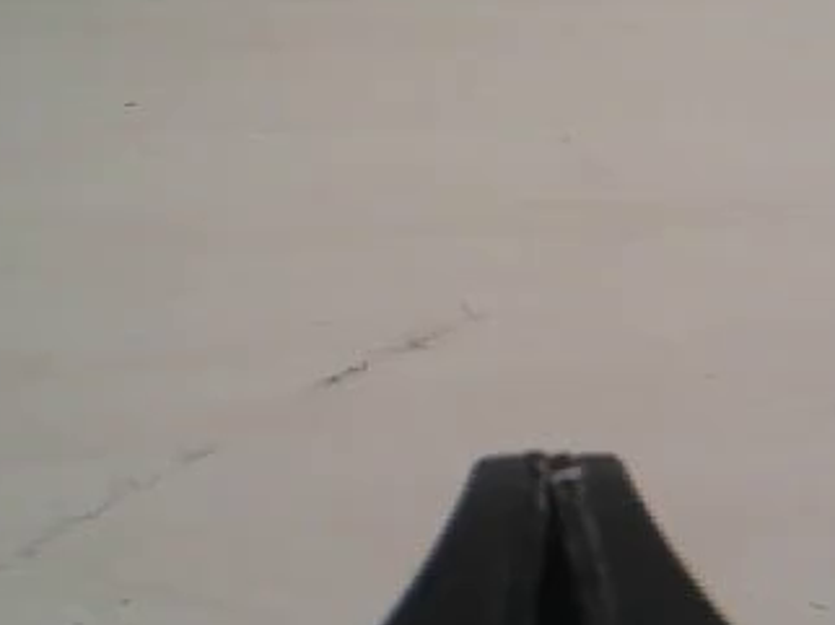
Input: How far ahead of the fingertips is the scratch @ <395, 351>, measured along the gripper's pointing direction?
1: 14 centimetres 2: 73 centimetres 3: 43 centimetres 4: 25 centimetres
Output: 4: 25 centimetres
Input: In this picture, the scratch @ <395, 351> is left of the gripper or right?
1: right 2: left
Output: 2: left
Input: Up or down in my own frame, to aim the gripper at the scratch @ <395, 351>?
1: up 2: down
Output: 2: down
